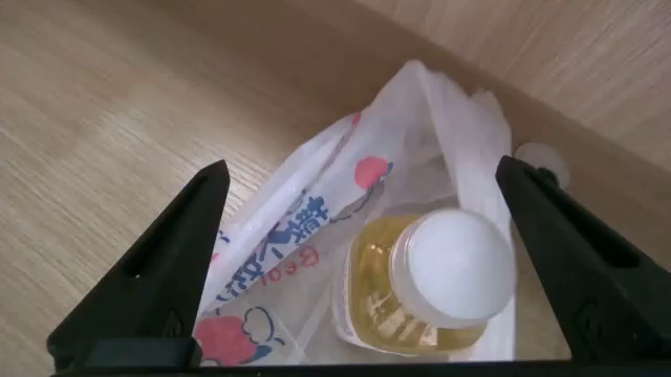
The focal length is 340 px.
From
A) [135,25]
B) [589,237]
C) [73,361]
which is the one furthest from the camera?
[135,25]

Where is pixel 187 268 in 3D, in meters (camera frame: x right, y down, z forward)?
(-0.037, 0.021, 0.087)

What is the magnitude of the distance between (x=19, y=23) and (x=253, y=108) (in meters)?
0.264

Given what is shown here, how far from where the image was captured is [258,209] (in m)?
0.257

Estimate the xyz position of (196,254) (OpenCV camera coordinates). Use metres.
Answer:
(-0.037, 0.018, 0.093)

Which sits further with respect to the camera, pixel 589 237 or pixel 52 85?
pixel 52 85

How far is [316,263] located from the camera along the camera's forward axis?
28.5cm

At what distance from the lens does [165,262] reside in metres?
0.079

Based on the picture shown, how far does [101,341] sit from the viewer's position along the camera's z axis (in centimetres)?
6.1

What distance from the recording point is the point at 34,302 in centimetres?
27.1

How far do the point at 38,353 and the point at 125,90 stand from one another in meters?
0.241

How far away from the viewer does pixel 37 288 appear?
274 millimetres

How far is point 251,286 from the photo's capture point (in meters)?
0.273

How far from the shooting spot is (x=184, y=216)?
9.3 centimetres

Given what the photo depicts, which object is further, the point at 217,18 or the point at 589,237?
the point at 217,18

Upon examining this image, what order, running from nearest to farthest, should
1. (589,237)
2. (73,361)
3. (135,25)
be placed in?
(73,361) < (589,237) < (135,25)

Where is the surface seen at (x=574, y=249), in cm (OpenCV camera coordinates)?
(5.9, 1.5, 8.3)

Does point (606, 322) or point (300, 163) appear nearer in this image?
point (606, 322)

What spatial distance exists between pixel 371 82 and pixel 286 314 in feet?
0.834

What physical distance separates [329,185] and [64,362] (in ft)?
0.737

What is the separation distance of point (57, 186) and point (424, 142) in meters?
0.333

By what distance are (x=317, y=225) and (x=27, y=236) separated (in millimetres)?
245

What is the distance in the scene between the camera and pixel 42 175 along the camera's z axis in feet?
1.005
